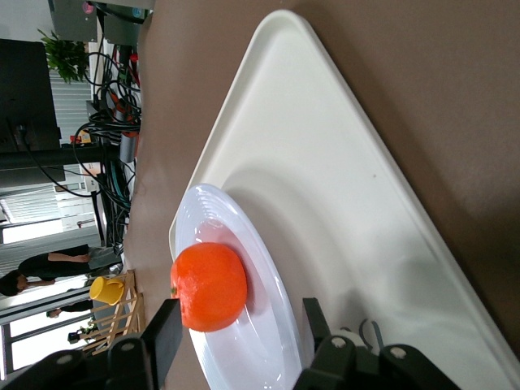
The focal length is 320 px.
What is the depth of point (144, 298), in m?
0.877
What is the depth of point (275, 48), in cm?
19.7
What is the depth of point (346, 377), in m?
0.091
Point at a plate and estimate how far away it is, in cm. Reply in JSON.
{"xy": [268, 325], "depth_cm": 24.0}
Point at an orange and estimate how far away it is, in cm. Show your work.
Pixel: (210, 287)
Edges: (209, 242), (209, 331)
Size in the image = 331 - 242 = 89 px
Actual size ≈ 6.8 cm
Distance from the camera = focal length · actual size / size in the image = 320 · 6.8 / 89 = 24.4 cm
